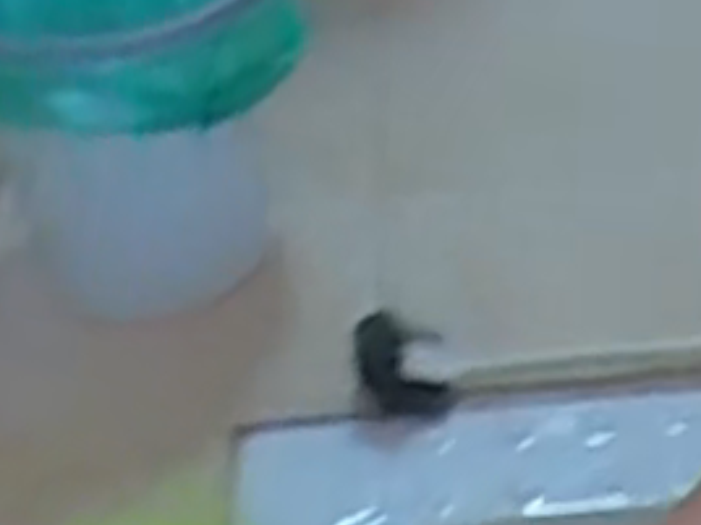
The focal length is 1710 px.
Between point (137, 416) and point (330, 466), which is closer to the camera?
point (330, 466)

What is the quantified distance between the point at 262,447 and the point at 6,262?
25.3cm

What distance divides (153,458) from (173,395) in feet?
0.202

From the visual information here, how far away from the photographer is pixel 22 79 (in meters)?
1.096

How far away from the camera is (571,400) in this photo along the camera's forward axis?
46.73 inches

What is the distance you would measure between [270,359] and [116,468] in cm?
15.5

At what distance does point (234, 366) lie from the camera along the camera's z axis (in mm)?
1361

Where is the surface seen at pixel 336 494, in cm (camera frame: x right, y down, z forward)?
(-0.9, 15.4, 115.4)

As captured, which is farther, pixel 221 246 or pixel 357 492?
pixel 221 246

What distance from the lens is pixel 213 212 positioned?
4.108 ft

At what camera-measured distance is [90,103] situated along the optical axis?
1111mm

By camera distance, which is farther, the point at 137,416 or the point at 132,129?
the point at 137,416

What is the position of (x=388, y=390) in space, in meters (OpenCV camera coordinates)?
(0.027, 0.089, 1.202)

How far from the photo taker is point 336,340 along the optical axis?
4.516 ft

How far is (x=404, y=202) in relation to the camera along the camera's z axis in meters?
1.453

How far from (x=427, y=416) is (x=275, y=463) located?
11.5 cm

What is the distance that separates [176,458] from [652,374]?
1.367 feet

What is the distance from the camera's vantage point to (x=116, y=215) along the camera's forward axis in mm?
1248

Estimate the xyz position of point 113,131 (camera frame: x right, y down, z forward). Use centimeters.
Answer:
(-15.7, -8.7, 115.7)

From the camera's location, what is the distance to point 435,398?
47.47 inches

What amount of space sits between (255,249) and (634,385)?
0.302m
